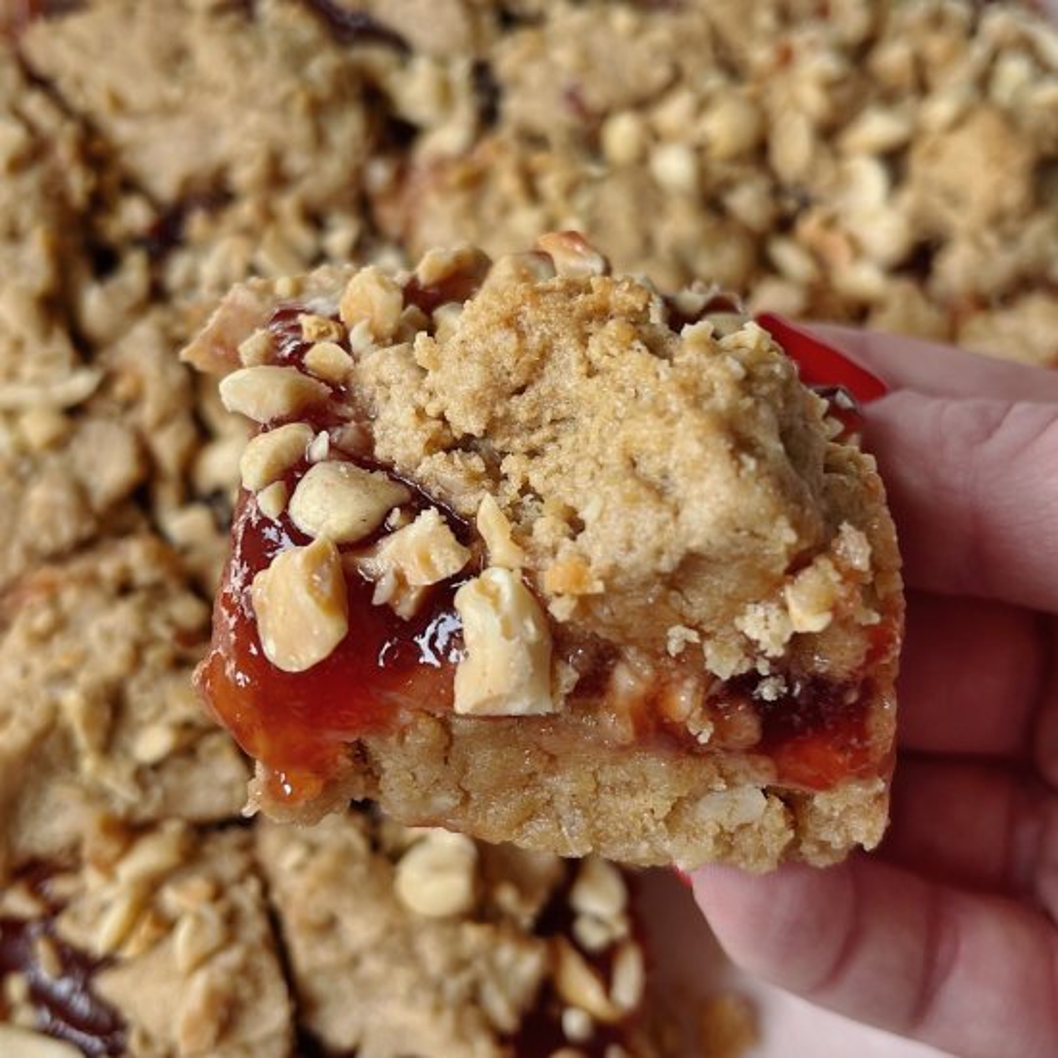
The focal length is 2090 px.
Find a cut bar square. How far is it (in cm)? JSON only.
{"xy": [549, 562], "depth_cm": 17.8}
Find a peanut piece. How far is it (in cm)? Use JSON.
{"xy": [503, 649], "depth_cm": 17.4}
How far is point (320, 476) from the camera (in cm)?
18.3
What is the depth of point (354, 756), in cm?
18.9
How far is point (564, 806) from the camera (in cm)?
19.3
